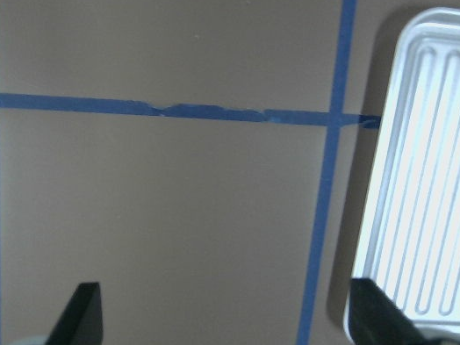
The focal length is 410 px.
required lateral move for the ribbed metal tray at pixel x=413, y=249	Right.
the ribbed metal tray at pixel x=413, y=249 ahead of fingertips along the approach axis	0.150 m.
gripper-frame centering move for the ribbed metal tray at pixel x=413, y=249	0.158 m right; 0.042 m down.
